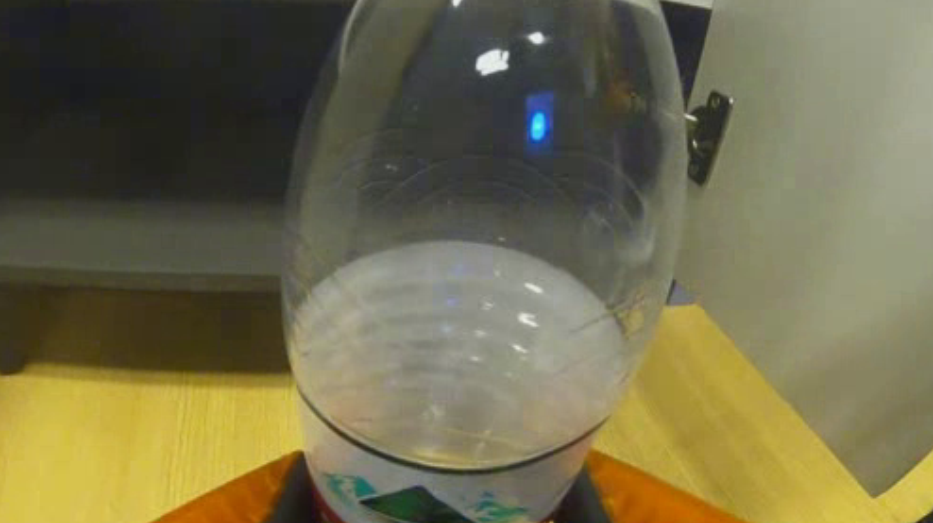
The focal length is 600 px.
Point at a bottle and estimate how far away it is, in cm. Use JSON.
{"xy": [486, 180], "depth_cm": 7.0}
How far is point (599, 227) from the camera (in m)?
0.073
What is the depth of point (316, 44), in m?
0.524
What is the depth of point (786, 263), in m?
0.260
